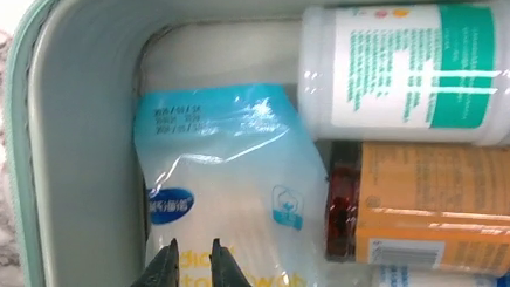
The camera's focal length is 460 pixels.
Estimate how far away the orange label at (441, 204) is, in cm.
15.3
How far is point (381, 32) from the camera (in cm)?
13.6
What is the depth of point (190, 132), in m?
0.17
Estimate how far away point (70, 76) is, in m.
0.14
